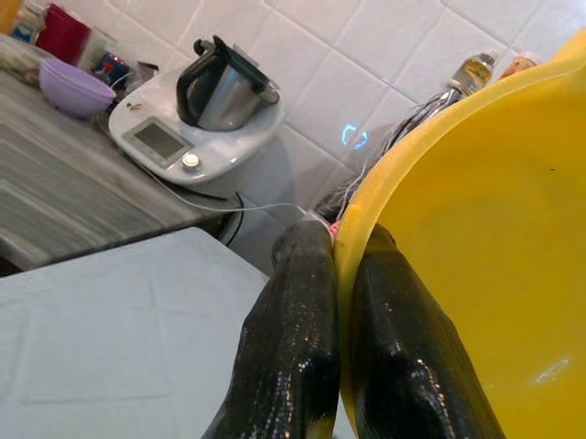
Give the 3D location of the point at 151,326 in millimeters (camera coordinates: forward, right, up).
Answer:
(350, -136, -106)

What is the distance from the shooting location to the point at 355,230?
0.07 meters

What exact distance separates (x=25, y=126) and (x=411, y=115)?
0.65m

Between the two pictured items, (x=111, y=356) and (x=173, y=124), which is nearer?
(x=111, y=356)

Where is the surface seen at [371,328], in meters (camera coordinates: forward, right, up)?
(0.061, 0.013, -0.019)

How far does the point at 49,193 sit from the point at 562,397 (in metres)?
0.52

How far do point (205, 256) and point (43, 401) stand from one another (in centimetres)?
36.1

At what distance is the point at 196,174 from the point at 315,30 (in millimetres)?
534

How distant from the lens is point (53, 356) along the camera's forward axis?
10.09 inches

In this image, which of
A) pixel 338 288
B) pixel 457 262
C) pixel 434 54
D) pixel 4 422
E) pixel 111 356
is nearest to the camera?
pixel 338 288

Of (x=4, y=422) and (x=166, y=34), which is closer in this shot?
(x=4, y=422)

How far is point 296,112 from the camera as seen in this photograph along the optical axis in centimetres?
101.4

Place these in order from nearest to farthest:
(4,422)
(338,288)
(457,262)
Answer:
(338,288) < (457,262) < (4,422)

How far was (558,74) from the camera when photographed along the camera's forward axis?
0.274 feet

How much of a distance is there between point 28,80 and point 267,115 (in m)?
0.52

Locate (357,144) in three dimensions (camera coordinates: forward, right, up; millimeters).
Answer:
(1002, 167, 187)

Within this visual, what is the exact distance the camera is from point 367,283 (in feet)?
0.22

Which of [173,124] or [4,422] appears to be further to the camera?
[173,124]

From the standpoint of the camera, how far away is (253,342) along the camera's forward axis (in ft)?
0.20

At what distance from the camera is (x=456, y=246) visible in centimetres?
12.7

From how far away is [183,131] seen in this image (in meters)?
0.80

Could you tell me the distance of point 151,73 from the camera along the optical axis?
981mm

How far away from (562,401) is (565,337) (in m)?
0.02
